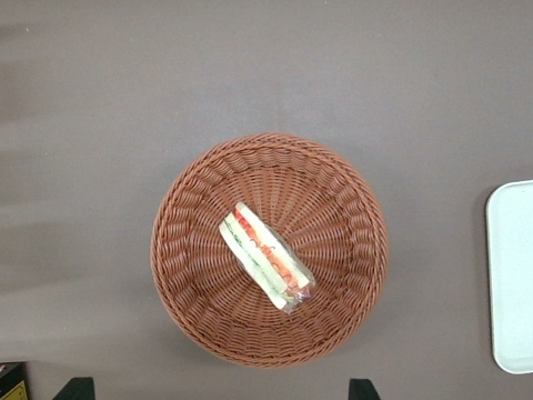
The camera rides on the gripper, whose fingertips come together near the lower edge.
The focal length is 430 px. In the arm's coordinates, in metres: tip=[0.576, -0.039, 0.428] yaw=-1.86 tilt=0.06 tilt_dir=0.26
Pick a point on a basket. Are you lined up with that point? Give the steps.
Basket: at (297, 185)
Going straight down, the gripper lands at: (254, 259)
Offset right in the picture ~ 0.053 m
Offset up in the picture ~ 0.087 m
Picture right, in the arm's axes = (cos(yaw), sin(yaw)) = (cos(-1.86), sin(-1.86)) = (-0.285, -0.958)
Picture up, in the arm's axes = (-sin(yaw), cos(yaw)) = (0.958, -0.285)
Move = offset right * picture right + offset up * picture up = 0.053 * (-0.285, -0.958) + 0.087 * (0.958, -0.285) = (0.068, -0.076) m
Goal = tip + move = (0.576, -0.039) + (0.068, -0.076) = (0.644, -0.115) m
Distance to move = sqrt(0.068**2 + (-0.076)**2) = 0.102 m
Lined up (within 0.02 m)? 0.102 >= 0.02, so no
